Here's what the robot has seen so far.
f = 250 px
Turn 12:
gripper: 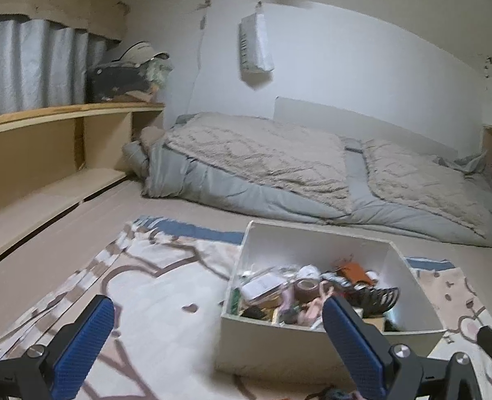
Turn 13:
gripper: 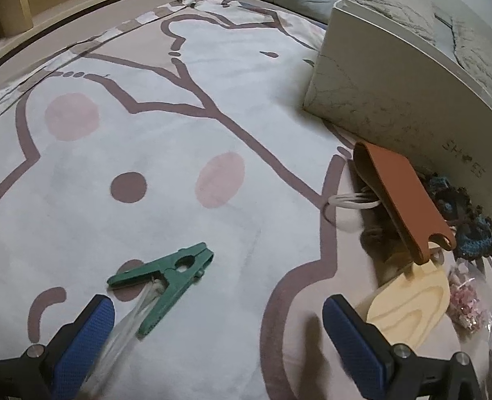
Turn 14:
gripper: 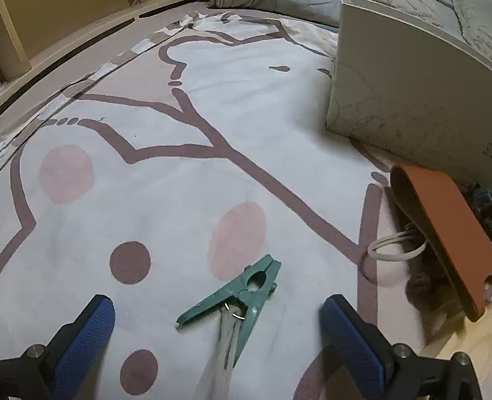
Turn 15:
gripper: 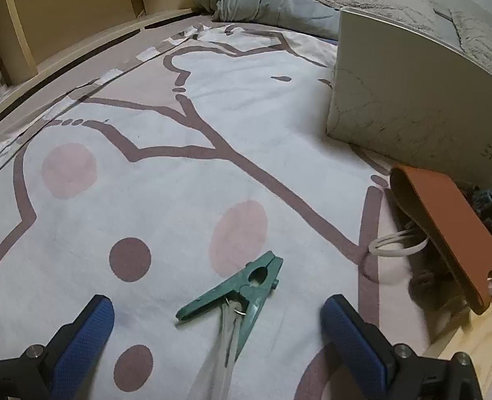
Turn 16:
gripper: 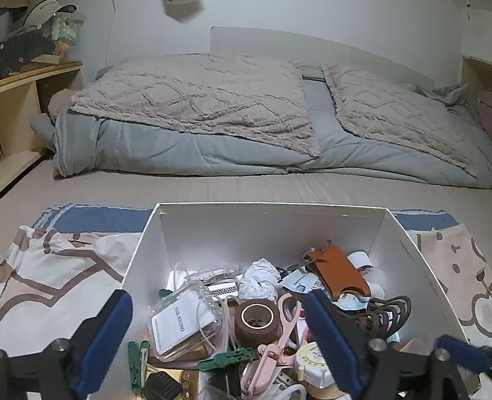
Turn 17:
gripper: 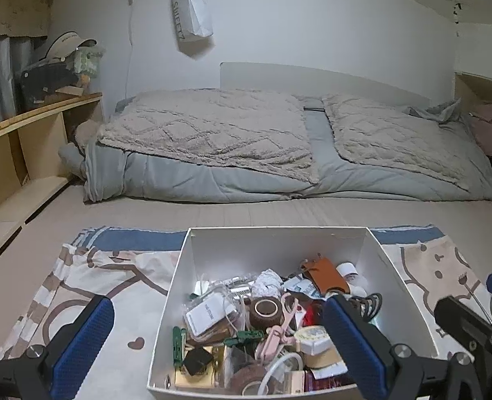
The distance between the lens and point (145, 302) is 36.4cm.
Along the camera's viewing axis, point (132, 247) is 46.5cm out.
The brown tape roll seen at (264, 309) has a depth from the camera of 29.5cm.
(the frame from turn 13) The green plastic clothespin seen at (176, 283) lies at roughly 10.2cm from the camera.
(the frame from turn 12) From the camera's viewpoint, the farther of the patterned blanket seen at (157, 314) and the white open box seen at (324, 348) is the patterned blanket.
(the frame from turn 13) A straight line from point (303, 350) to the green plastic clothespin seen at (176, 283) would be 7.1cm long.
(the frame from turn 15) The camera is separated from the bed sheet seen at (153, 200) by 13.6cm.
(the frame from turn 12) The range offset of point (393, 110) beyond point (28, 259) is 71.7cm.
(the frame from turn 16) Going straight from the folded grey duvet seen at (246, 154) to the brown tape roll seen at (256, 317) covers 46.3cm.
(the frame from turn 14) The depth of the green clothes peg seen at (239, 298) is 10.3cm.
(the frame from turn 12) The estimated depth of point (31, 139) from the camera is 61.1cm.
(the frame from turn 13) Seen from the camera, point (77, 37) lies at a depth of 27.2cm.
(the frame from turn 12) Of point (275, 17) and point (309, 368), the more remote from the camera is point (275, 17).
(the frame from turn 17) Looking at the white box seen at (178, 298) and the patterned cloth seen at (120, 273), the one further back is the patterned cloth.
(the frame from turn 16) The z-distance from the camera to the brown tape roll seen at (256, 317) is 21.0cm.
